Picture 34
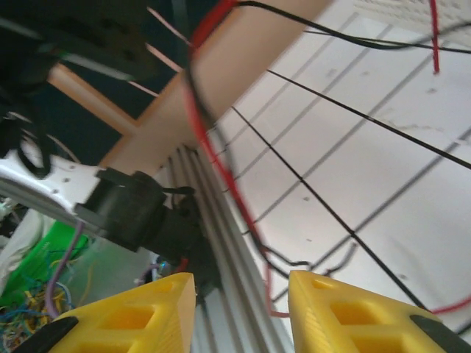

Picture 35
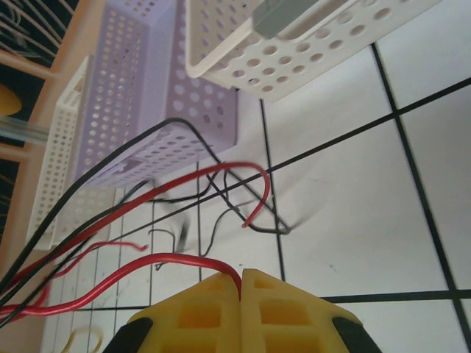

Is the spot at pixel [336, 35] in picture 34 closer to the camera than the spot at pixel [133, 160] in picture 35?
No.
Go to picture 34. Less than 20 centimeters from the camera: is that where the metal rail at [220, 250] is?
No.
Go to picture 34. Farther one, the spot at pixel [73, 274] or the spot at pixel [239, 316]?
The spot at pixel [73, 274].
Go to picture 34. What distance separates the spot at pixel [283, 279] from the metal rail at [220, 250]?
11.1 centimeters.
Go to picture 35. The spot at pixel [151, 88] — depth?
46.2 centimeters.
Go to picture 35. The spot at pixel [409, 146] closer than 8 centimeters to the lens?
No.
